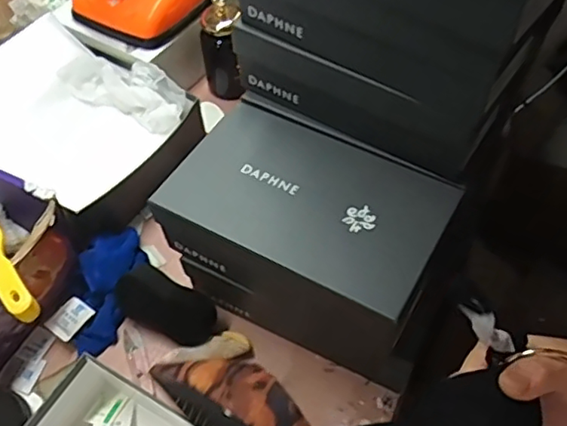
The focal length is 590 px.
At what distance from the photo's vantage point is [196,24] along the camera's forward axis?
3.019 feet

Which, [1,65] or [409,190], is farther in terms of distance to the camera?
[1,65]

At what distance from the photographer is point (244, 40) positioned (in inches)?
26.77

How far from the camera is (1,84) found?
892mm

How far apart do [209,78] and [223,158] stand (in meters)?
0.360

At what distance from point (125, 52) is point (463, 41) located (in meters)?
0.593

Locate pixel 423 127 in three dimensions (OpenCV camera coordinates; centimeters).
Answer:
(14.6, -8.9, 61.2)

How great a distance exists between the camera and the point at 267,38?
658 millimetres

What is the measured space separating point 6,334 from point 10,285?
13.1cm

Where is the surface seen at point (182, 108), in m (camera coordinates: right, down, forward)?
(-0.149, -0.155, 0.884)

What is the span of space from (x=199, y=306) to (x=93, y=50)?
1.490 feet

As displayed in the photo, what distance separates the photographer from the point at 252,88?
0.738 m

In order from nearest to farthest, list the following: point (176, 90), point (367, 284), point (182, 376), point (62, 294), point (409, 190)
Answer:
point (182, 376) → point (367, 284) → point (409, 190) → point (62, 294) → point (176, 90)

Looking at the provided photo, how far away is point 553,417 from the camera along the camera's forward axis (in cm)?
38.6

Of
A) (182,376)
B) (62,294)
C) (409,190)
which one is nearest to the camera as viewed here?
(182,376)

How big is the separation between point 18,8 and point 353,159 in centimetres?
69.8

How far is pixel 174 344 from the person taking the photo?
74.9cm

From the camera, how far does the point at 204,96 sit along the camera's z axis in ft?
3.350

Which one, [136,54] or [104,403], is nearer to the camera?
[104,403]

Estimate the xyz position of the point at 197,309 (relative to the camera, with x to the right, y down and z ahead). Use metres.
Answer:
(-0.108, 0.121, 0.746)

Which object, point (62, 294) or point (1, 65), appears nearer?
point (62, 294)

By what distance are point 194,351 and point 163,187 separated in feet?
0.689

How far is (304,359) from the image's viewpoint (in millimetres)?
737
